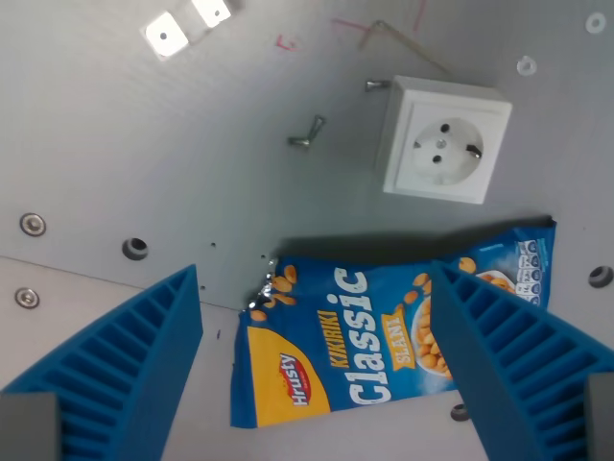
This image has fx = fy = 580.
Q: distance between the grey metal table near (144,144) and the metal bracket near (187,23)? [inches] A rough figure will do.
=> 3 inches
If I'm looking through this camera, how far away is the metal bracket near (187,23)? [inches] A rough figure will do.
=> 13 inches
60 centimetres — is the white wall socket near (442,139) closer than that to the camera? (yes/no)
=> Yes
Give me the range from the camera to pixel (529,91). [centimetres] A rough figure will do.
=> 37 centimetres
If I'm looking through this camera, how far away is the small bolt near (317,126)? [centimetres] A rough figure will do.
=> 38 centimetres
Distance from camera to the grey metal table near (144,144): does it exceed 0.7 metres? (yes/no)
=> No
